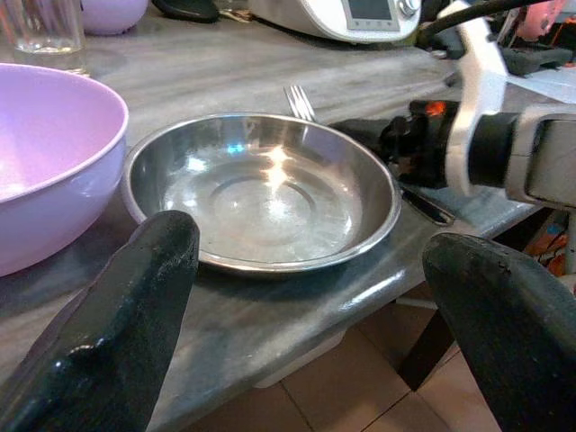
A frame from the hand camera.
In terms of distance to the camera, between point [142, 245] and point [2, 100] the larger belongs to point [2, 100].
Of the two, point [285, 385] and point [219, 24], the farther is point [285, 385].
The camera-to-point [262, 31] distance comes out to 60.2 cm.
